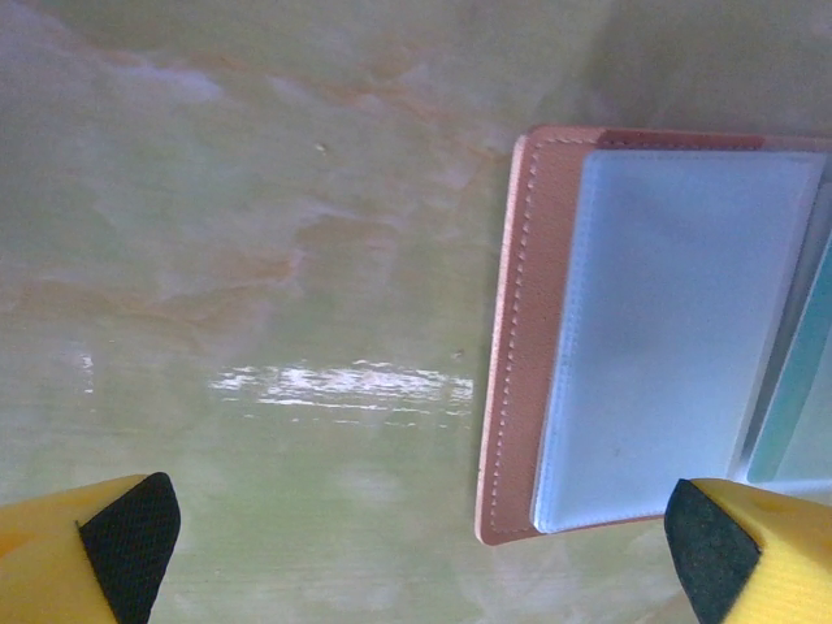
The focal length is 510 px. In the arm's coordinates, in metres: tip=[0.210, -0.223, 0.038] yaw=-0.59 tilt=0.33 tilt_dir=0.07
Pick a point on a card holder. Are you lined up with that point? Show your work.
Card holder: pixel (562, 165)
Spot straight below the gripper: (392, 404)
Offset right in the image ≈ 0.035 m
Offset up in the image ≈ 0.054 m
Image right, in the arm's axes = (cos(yaw), sin(yaw)) = (cos(-0.59), sin(-0.59)) = (0.831, -0.556)
Image up, in the arm's axes = (-sin(yaw), cos(yaw)) = (0.556, 0.831)
Move = offset right * image right + offset up * image up = 0.035 * (0.831, -0.556) + 0.054 * (0.556, 0.831) = (0.059, 0.025) m
Goal = tip + move = (0.210, -0.223) + (0.059, 0.025) = (0.269, -0.198) m
Length of the move = sqrt(0.059^2 + 0.025^2) = 0.064 m
Lined up (within 0.02 m)? 0.064 >= 0.02, so no
